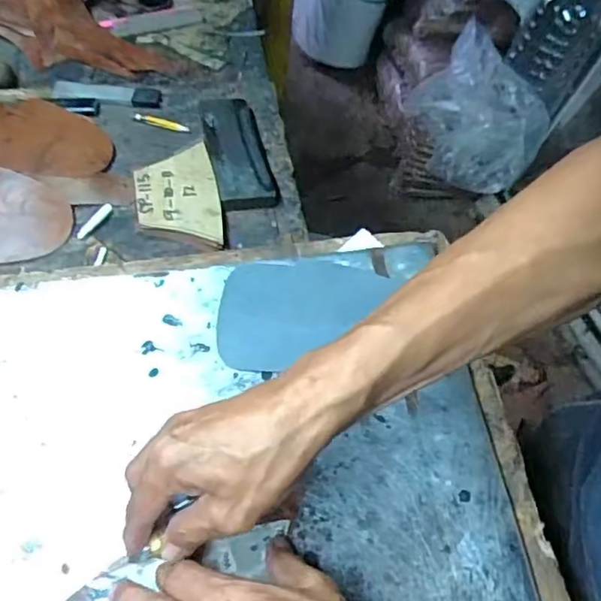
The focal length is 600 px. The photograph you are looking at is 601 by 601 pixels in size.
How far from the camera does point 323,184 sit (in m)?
1.825

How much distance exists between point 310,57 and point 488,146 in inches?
32.08

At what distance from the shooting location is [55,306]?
0.461 meters

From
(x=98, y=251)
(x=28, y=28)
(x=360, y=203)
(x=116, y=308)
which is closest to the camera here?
(x=116, y=308)

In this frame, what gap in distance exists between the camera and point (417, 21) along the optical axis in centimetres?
177.9

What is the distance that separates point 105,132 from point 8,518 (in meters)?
0.381

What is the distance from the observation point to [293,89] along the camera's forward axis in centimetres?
196.1

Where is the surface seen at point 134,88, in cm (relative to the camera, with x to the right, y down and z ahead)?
(-17.8, -22.8, 64.0)

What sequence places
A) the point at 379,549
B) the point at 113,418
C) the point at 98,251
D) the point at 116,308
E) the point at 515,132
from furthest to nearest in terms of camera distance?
the point at 515,132 → the point at 98,251 → the point at 116,308 → the point at 113,418 → the point at 379,549

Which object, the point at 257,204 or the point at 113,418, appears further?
the point at 257,204

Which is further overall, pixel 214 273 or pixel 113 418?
pixel 214 273

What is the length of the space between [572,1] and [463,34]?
32.7 centimetres

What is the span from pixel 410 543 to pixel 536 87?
1477 mm

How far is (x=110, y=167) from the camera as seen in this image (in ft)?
1.889

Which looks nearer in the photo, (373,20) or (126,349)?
(126,349)

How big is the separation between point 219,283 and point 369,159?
1.493 meters

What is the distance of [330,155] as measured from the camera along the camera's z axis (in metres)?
1.877

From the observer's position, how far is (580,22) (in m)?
1.526

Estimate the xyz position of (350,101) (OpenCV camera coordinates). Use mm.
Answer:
(170, -677, 2033)

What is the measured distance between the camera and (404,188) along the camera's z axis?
1.787 meters

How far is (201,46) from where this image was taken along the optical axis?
2.415 feet

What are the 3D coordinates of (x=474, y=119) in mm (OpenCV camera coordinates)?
(456, -476, 1565)

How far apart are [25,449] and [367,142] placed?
1.690 meters
